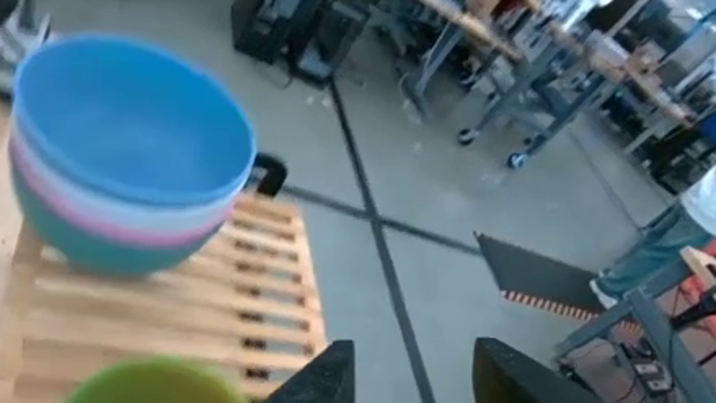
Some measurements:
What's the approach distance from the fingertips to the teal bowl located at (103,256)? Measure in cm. About 23.0cm along the axis.
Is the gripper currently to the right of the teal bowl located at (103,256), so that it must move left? yes
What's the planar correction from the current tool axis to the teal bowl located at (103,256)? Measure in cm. Move 18.1cm left and 5.8cm down.
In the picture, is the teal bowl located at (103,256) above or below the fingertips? The teal bowl located at (103,256) appears above the fingertips in the picture.
